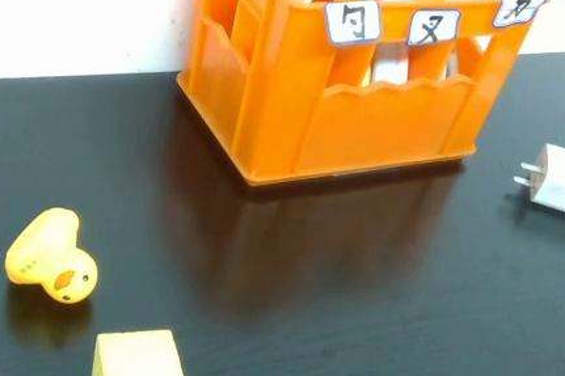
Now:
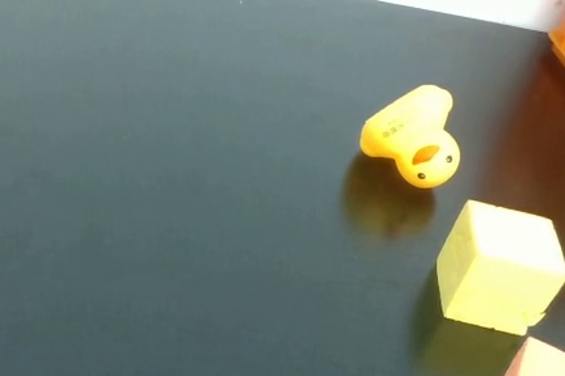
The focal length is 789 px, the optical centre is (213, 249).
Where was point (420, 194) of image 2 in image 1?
[72, 307]
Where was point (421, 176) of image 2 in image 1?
[66, 297]
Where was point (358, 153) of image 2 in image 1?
[10, 279]
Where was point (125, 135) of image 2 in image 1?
out of view
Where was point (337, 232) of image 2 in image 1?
out of view
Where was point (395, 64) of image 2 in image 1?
[38, 155]
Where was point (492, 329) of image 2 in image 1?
out of view
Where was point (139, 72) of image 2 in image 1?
out of view
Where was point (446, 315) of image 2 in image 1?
out of view
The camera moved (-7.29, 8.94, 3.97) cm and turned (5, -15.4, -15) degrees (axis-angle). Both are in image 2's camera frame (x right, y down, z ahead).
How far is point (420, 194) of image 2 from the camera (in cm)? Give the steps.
Match in image 1: (72, 307)
Lens distortion: small
Without the rotation = (72, 307) rotated by (-5, 15.4, 15) degrees = (264, 364)
Disparity in y = 364 - 194 = 170 px
Pixels from centre = 364 - 249 = 115 px
Depth = (focal length * move down - pixels from centre * move ahead) / disparity = (789 * 8.94 - 115 * 3.97) / 170 = (7053.66 - 456.55) / 170 = 6597.11 / 170 = 38.8 cm
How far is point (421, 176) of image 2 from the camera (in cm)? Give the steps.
Match in image 1: (66, 297)
Lens distortion: small
Without the rotation = (66, 297) rotated by (-5, 15.4, 15) degrees = (261, 353)
Disparity in y = 353 - 176 = 177 px
Pixels from centre = 353 - 249 = 104 px
Depth = (focal length * move down - pixels from centre * move ahead) / disparity = (789 * 8.94 - 104 * 3.97) / 177 = (7053.66 - 412.88) / 177 = 6640.78 / 177 = 37.5 cm
